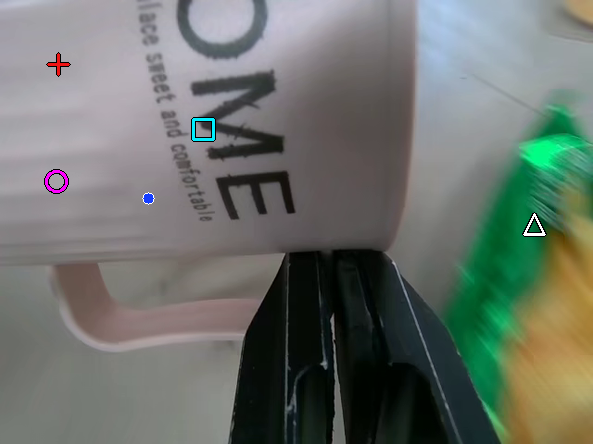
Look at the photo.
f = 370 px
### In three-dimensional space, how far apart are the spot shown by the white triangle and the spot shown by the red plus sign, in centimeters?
16.6

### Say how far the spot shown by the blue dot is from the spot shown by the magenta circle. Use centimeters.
1.7

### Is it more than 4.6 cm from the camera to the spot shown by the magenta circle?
yes

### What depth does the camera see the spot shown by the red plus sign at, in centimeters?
6.0

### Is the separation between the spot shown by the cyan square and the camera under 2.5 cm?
no

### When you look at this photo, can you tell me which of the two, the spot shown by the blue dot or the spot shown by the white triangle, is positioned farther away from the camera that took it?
spot shown by the white triangle

